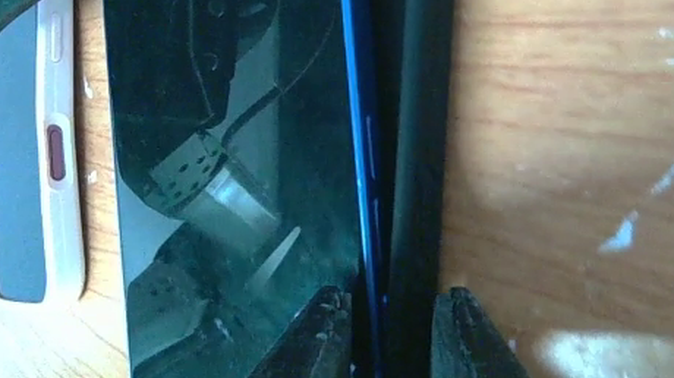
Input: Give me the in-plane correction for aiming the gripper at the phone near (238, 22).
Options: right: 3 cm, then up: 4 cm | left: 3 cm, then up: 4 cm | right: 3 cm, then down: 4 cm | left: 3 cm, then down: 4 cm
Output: left: 3 cm, then up: 4 cm
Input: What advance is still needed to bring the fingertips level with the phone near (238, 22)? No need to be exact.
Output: 4 cm
